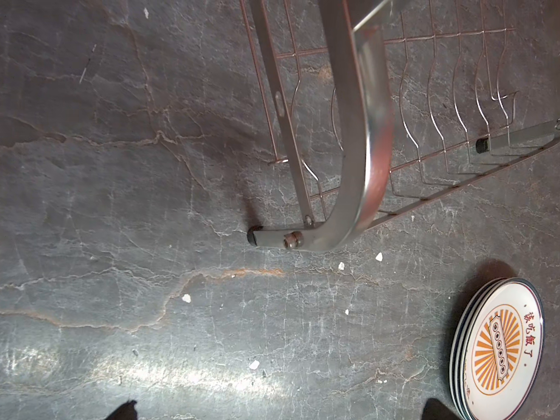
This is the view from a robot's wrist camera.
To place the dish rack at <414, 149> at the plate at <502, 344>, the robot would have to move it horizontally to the right in the image.
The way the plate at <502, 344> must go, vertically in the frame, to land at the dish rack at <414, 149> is up.
